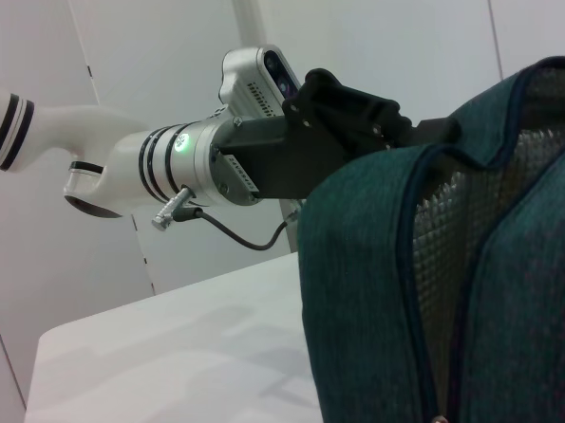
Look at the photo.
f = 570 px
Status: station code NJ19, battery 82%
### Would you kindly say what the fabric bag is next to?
The fabric bag is next to the end of the robot arm.

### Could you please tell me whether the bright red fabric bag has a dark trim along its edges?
The fabric bag does have a dark trim along its edges, but it is teal rather than bright red.

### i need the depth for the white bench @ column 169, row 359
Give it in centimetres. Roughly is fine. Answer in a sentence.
Seen from the camera, the white bench @ column 169, row 359 lies at a depth of 54 centimeters.

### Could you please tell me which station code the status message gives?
The station code given is NJ19.

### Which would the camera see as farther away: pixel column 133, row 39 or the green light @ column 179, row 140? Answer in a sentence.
Ranking pixel column 133, row 39 and the green light @ column 179, row 140 by depth, the farther comes out as pixel column 133, row 39.

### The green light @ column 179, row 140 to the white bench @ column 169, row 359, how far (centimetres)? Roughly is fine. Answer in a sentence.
The distance of the green light @ column 179, row 140 from the white bench @ column 169, row 359 is about 26 centimeters.

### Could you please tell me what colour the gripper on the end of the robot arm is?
It is black.

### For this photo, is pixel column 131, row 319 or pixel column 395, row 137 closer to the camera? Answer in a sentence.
Between pixel column 131, row 319 and pixel column 395, row 137, the one closer to the camera is pixel column 395, row 137.

